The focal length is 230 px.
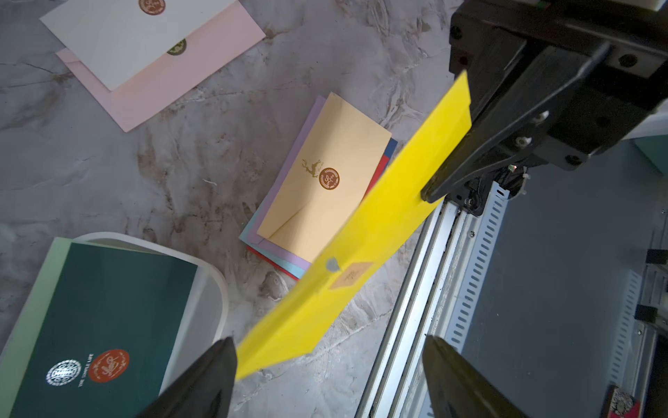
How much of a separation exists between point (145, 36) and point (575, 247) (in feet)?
2.544

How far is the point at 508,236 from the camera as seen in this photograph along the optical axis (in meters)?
0.414

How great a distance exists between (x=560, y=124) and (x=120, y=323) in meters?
0.387

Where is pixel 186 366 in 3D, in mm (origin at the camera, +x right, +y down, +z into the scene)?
(-172, 168, 281)

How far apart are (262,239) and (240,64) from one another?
0.230 metres

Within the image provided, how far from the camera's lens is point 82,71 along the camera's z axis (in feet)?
0.916

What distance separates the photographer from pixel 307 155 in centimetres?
33.5

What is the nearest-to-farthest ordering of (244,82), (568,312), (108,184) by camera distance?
(108,184), (244,82), (568,312)

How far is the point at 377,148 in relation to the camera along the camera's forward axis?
36.3 centimetres

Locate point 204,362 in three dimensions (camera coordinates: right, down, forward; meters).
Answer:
(-0.042, 0.045, 0.079)

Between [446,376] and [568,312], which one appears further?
[568,312]

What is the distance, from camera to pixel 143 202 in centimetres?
28.6

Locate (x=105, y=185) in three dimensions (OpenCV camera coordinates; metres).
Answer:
(-0.265, -0.036, 0.277)

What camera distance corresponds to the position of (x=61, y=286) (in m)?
0.203

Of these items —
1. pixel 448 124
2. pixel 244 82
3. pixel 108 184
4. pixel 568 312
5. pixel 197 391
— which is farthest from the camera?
pixel 568 312

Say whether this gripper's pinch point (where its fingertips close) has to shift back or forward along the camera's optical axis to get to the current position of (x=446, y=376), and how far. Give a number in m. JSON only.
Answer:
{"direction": "back", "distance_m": 0.019}

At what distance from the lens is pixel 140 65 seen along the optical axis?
0.963 ft

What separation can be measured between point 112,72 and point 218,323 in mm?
310

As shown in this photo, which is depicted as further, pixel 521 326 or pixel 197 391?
pixel 521 326

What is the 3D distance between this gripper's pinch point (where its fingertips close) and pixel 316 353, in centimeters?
26.0

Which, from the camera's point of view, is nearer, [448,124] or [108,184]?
[448,124]

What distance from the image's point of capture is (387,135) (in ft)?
1.210

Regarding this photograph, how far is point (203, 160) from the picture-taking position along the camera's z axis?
305 mm

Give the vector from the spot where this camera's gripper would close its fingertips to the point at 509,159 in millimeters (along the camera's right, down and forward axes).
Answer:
(111, -84, 49)

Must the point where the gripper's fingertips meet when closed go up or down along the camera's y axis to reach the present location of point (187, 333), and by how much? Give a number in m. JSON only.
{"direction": "down", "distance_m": 0.081}

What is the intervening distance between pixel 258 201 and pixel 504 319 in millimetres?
444

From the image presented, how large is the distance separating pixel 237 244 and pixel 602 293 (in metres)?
0.685
